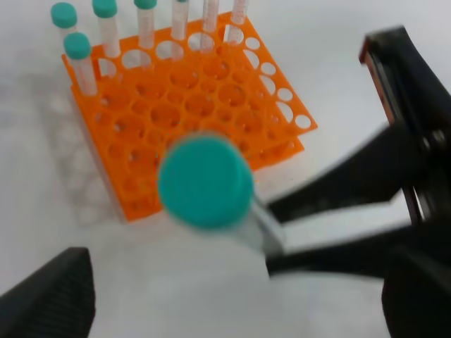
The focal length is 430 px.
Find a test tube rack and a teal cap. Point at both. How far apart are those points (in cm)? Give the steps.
Test tube rack: pixel (230, 91), depth ~ 44.2 cm
Teal cap: pixel (63, 13), depth ~ 34.8 cm
Difference across the image ~ 14.3 cm
Depth difference = 44.2 - 34.8 = 9.4 cm
Straight-line distance = sqrt(difference across the image**2 + depth difference**2) = sqrt(14.3**2 + 9.4**2) = 17.1 cm
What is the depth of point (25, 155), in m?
0.415
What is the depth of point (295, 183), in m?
0.456
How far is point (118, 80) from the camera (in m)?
0.414
